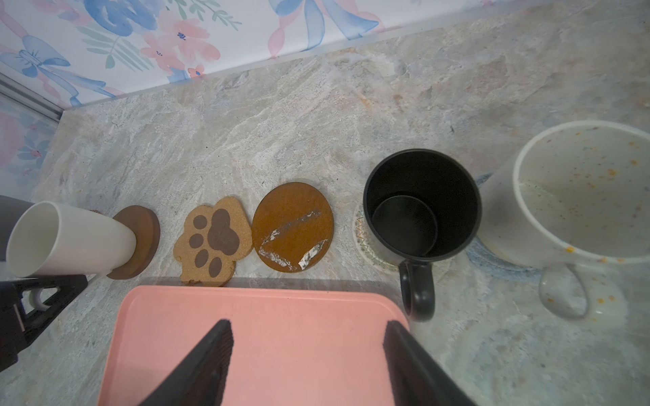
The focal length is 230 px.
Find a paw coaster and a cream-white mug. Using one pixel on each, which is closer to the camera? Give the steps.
Paw coaster: pixel (215, 241), depth ≈ 33.2 cm
Cream-white mug: pixel (64, 240), depth ≈ 26.2 cm
Depths: 26.2 < 33.2
Answer: cream-white mug
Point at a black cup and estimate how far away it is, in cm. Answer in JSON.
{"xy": [420, 193], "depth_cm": 24.7}
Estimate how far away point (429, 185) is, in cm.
22.3
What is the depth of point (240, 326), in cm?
28.8
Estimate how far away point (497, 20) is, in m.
0.32
